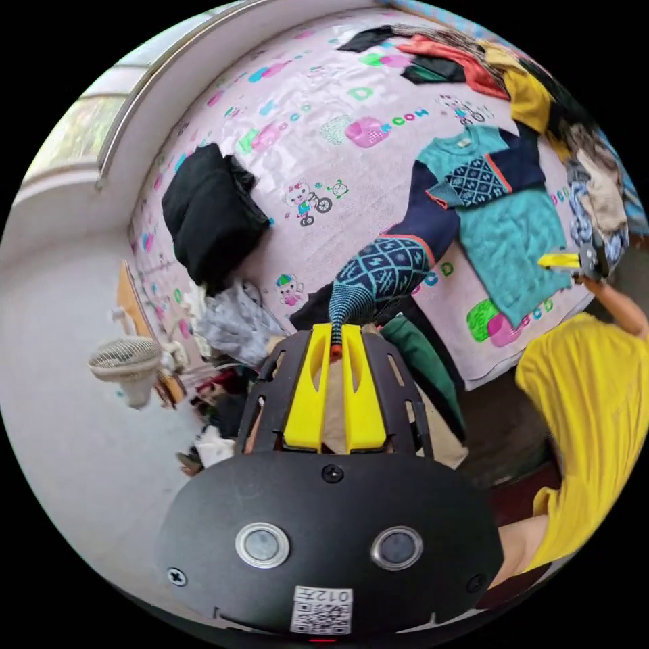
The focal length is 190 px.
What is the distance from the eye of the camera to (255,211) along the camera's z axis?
529 mm

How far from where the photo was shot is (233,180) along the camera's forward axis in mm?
494
